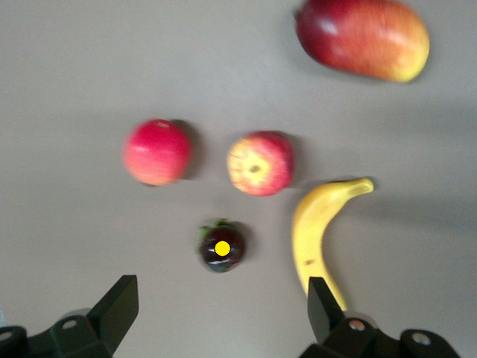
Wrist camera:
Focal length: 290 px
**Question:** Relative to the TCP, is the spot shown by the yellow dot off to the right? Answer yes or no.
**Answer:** no

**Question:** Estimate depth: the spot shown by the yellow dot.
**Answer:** approx. 35.1 centimetres

